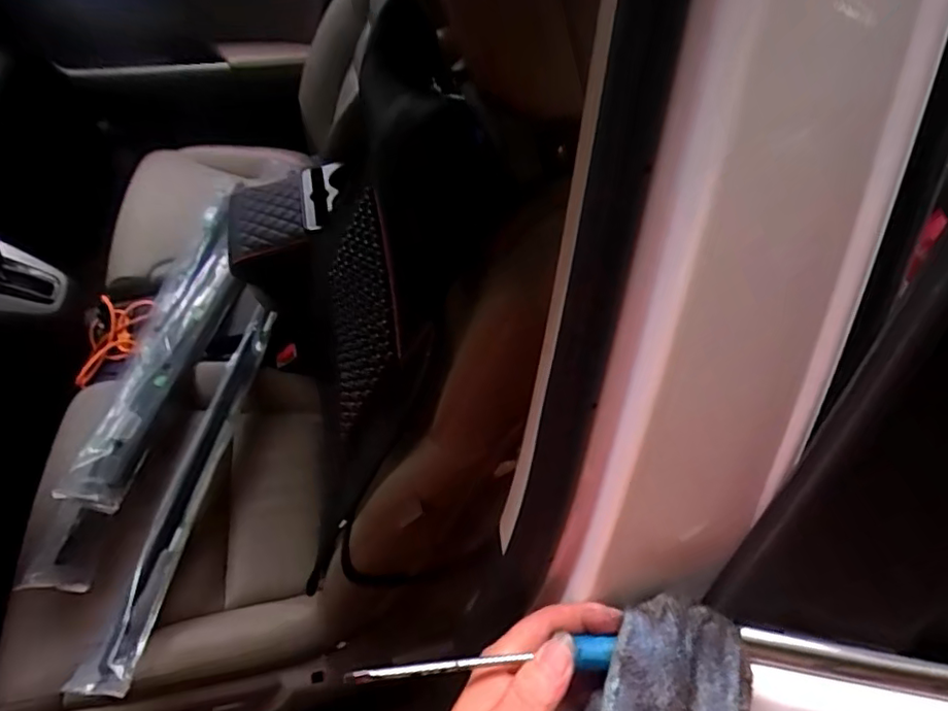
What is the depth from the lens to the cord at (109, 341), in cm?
103.4
